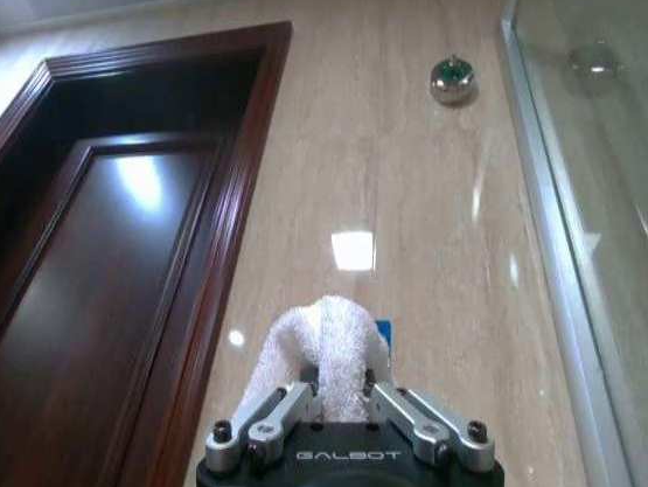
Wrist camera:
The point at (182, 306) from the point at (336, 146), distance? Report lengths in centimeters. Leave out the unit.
40.6
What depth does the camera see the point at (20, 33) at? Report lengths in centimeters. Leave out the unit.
141.1
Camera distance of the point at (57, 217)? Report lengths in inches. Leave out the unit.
39.2
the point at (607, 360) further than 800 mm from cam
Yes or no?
no
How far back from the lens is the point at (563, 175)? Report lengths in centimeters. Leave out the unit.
59.4
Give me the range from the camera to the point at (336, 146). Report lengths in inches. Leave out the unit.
31.2
